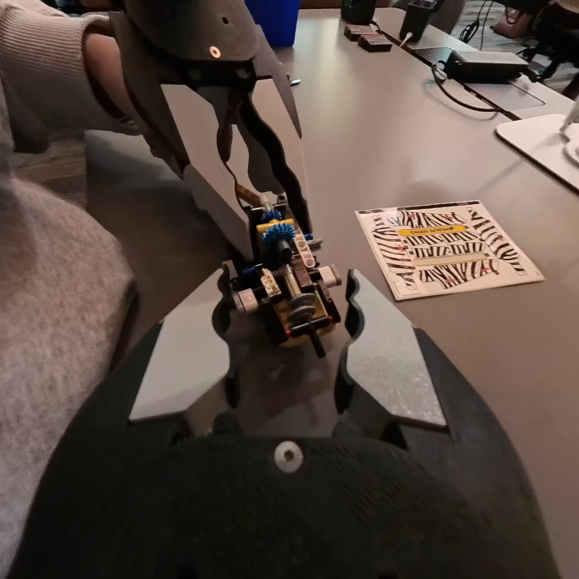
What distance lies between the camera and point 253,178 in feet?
0.68

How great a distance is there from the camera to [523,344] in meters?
0.19

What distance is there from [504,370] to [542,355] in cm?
3.8

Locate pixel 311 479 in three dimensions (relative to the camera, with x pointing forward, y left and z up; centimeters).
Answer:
(4.7, -0.4, -3.7)

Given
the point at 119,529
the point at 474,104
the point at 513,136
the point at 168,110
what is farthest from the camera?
the point at 474,104

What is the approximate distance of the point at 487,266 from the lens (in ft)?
0.73

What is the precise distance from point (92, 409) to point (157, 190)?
236 millimetres

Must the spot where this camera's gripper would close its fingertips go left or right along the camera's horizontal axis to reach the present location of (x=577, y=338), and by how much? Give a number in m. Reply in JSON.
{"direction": "right", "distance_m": 0.227}

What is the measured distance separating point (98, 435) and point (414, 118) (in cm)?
47.3

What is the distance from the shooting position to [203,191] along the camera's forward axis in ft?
0.46

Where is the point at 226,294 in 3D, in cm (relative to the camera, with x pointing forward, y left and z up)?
(12.6, 3.3, -0.2)

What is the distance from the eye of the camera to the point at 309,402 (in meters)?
0.16

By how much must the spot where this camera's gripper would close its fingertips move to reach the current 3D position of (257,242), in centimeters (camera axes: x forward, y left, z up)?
(0.6, 2.1, 1.7)

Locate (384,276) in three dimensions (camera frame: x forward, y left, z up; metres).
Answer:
(0.210, -0.082, 0.011)

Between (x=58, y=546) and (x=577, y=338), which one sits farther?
(x=577, y=338)

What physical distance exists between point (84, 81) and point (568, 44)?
7.786 feet

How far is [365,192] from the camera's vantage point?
0.26m

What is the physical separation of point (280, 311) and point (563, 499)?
0.636 ft

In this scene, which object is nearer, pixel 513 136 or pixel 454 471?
pixel 454 471

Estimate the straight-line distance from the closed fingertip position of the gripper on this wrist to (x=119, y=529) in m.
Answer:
0.13

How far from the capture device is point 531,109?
0.40 meters

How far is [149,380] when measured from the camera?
6.9 cm

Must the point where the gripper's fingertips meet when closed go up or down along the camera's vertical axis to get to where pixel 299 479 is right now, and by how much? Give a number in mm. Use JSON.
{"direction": "down", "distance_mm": 51}

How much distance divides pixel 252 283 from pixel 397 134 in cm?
32.1

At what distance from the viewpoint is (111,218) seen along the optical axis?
0.22 m

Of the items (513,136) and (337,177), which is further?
(513,136)

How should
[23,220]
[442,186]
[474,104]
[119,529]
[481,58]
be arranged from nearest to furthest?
[119,529] → [23,220] → [442,186] → [474,104] → [481,58]
